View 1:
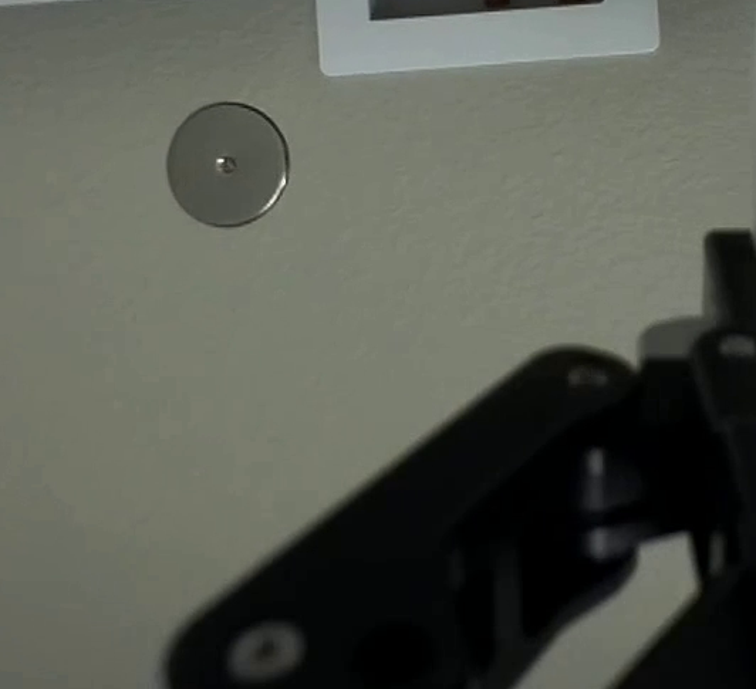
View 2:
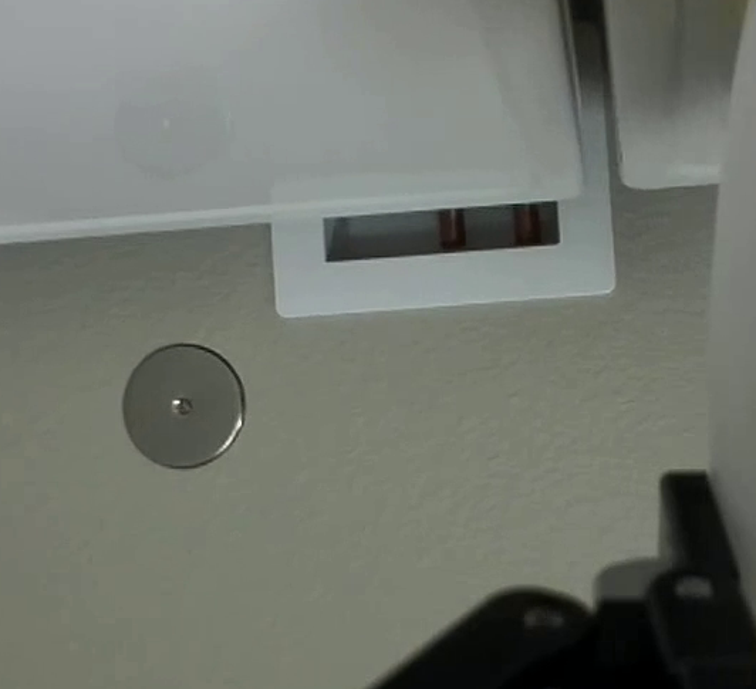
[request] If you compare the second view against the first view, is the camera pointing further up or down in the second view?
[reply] up
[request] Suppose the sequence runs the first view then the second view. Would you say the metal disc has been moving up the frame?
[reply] no
